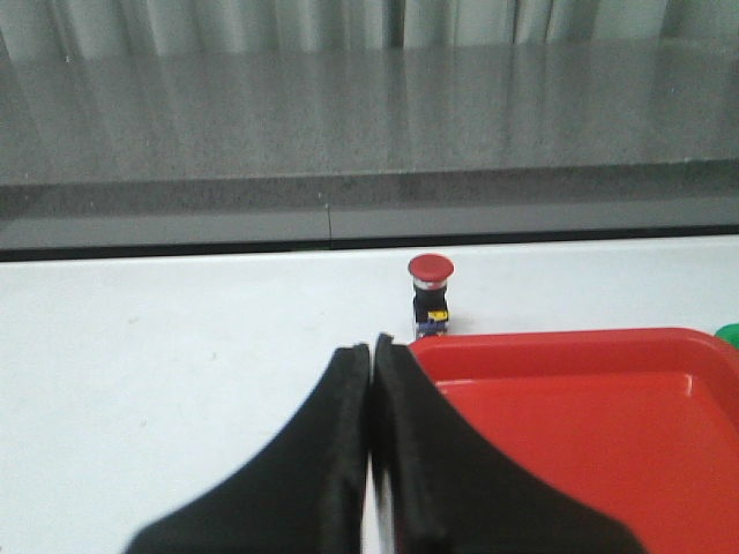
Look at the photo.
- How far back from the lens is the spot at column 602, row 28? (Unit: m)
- 1.10 m
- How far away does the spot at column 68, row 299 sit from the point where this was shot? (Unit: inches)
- 22 in
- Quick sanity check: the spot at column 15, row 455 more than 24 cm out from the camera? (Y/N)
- Y
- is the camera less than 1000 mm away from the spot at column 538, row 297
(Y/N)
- Y
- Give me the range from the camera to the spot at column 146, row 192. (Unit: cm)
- 59 cm
